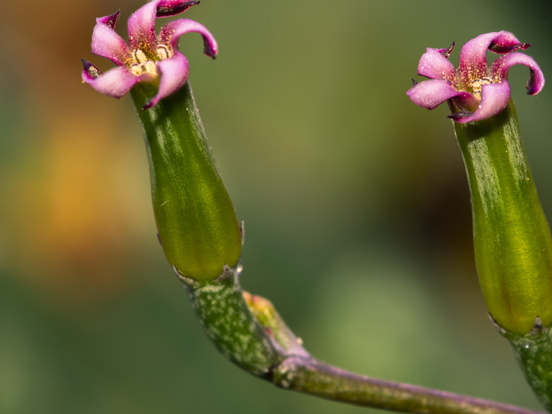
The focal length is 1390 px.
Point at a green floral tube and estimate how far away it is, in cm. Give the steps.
Position in the image: (496, 175)
Opposite edges: (467, 43), (530, 328)
Size in the image = sqrt((530 - 467)**2 + (328 - 43)**2) = 292 px
True size ~ 1.3 cm
Distance = focal length * true size / size in the image = 1390 * 1.3 / 292 = 6.2 cm
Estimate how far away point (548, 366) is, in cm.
6.5
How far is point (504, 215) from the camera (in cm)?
6.2
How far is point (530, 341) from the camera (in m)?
0.064
